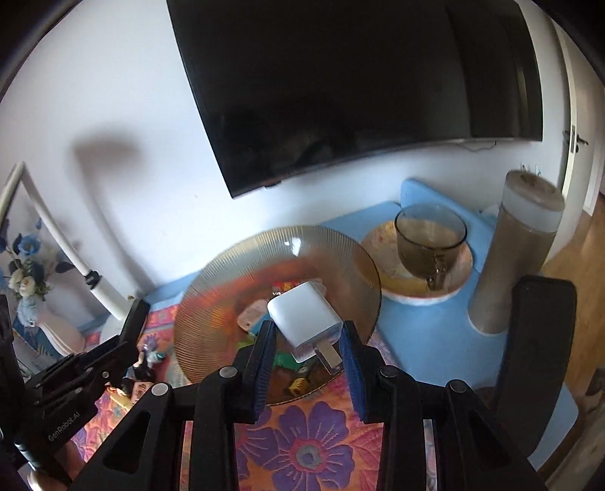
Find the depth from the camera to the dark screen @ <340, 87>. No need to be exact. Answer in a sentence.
Its depth is about 25cm.
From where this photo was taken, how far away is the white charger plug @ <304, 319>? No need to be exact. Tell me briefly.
10cm, roughly.
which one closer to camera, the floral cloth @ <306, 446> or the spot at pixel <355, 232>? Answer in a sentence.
The floral cloth @ <306, 446> is closest.
